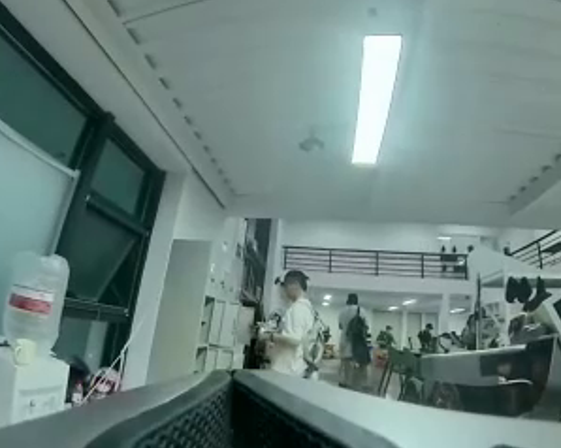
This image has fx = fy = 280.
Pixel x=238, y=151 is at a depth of 2.93 m.
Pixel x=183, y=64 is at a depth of 1.89 m.
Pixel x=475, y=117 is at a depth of 2.13 m.
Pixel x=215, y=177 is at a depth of 3.31 m.
